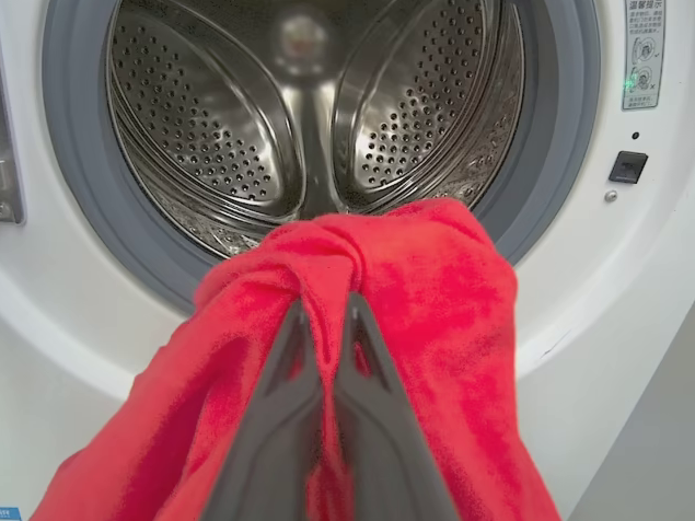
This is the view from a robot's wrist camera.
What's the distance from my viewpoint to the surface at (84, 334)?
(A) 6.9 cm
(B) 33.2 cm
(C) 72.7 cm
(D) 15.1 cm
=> (B) 33.2 cm
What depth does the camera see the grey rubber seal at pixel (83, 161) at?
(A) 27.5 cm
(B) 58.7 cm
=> (A) 27.5 cm
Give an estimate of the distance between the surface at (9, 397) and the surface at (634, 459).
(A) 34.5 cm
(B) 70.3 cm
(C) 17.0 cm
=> (B) 70.3 cm
